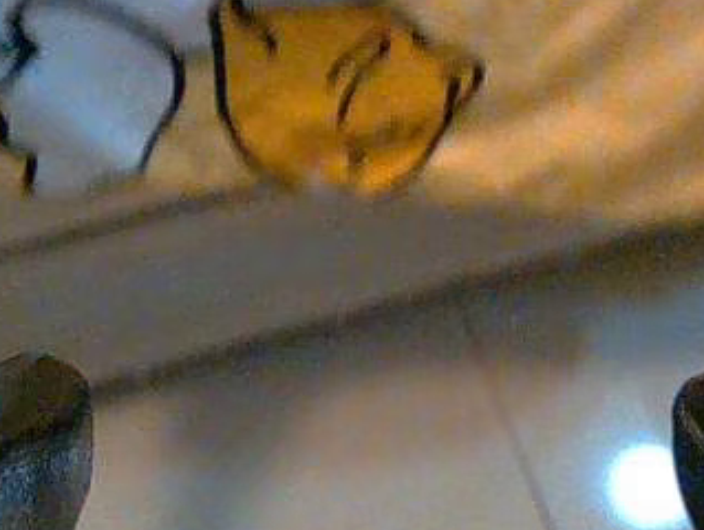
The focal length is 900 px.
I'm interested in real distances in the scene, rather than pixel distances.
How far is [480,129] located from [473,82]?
3.0cm

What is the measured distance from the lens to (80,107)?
0.403 meters

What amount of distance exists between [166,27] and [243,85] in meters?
0.052

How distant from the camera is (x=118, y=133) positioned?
1.382ft

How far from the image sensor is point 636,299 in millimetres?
828

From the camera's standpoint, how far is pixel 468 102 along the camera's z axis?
47.9 cm

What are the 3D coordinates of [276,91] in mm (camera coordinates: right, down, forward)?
(-37, -84, 440)

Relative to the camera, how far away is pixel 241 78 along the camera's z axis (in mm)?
426

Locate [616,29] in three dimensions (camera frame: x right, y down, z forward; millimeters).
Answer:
(131, -116, 451)

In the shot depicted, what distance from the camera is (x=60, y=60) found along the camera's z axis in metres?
0.382

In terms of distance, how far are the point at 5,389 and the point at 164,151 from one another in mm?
367

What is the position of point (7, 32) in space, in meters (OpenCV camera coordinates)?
(-0.142, -0.095, 0.364)

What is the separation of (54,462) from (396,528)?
0.669 metres

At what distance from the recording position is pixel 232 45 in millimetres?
411

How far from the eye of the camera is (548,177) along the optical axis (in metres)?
0.516

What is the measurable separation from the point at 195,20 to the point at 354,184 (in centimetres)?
14.2

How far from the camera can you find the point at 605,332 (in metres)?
0.810
